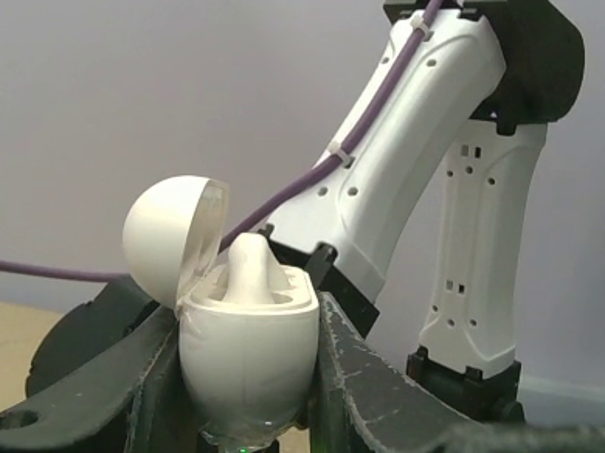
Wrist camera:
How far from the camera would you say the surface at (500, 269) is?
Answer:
~18.1 in
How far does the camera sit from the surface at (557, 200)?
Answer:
~29.2 in
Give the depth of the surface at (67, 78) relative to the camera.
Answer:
~33.5 in
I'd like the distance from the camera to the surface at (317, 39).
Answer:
~30.0 in
